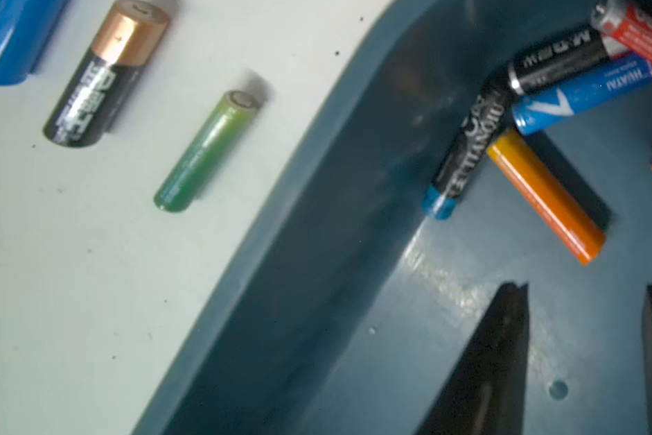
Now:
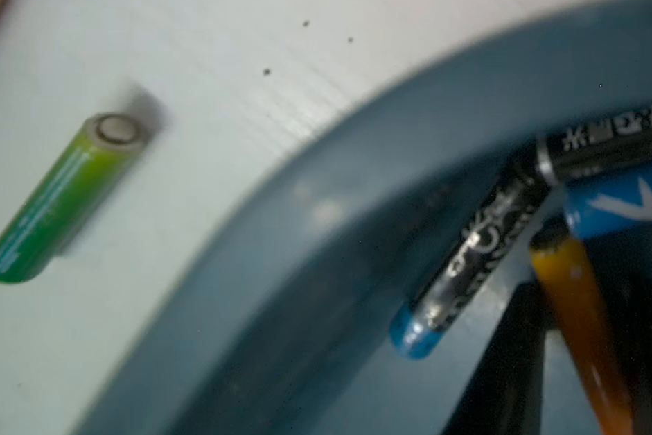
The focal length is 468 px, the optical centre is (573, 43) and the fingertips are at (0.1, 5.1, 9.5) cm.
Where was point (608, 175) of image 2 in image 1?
[551, 87]
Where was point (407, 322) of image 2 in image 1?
[432, 195]
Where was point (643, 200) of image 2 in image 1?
[560, 102]
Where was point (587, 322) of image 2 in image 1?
[544, 183]
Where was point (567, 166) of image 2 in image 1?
[527, 79]
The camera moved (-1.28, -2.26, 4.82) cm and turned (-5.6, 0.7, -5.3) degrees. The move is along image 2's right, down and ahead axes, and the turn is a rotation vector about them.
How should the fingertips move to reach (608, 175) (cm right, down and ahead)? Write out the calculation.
Match in image 1: (551, 87)
Lens distortion: small
With the camera's turn undone = (551, 87) rotated by (5.6, -0.7, 5.3) degrees = (544, 39)
Parallax in y = 39 - 175 = -136 px
Pixels from centre = 39 - 43 = -4 px
Depth = (focal length * move down - pixels from centre * move ahead) / parallax = (468 * (-2.26) - (-4) * 4.82) / (-136) = (-1057.68 - (-19.28)) / (-136) = -1038.4 / (-136) = 7.6 cm
Right of the camera: about 0.6 cm
Down from the camera: about 2.0 cm
Offset = (right, down, depth) - fingertips = (0.6, 2.0, 7.6) - (0.1, 5.1, 9.5) = (0.5, -3.1, -1.9) cm
Would closing now pinch that exact spot? no
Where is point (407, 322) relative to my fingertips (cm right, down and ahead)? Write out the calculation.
Match in image 1: (432, 195)
Lens distortion: small
With the camera's turn undone = (432, 195) rotated by (5.6, -0.7, 5.3) degrees = (418, 133)
Parallax in y = 133 - 322 = -189 px
Pixels from centre = 133 - 43 = 90 px
Depth = (focal length * move down - pixels from centre * move ahead) / parallax = (468 * (-2.26) - 90 * 4.82) / (-189) = (-1057.68 - 433.8) / (-189) = -1491.48 / (-189) = 7.9 cm
Right of the camera: about -2.8 cm
Down from the camera: about 4.4 cm
Offset = (right, down, depth) - fingertips = (-2.8, 4.4, 7.9) - (0.1, 5.1, 9.5) = (-2.9, -0.7, -1.6) cm
Would closing now pinch that exact spot? maybe
